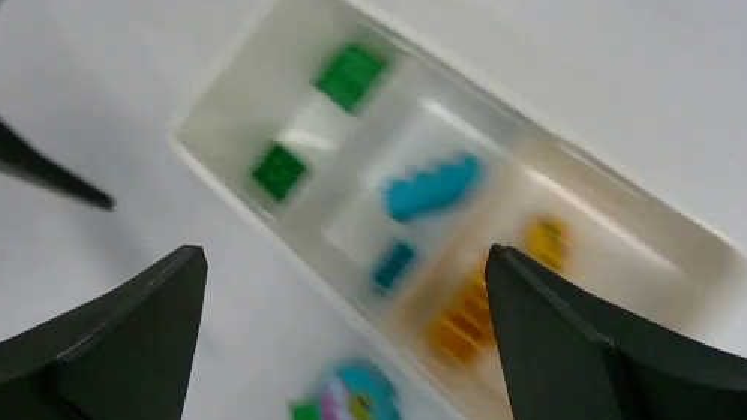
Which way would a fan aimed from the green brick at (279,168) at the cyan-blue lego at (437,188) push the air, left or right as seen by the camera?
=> Right.
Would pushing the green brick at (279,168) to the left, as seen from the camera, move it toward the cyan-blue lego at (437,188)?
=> No.
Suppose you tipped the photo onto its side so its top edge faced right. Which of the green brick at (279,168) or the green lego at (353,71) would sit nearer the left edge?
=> The green brick.
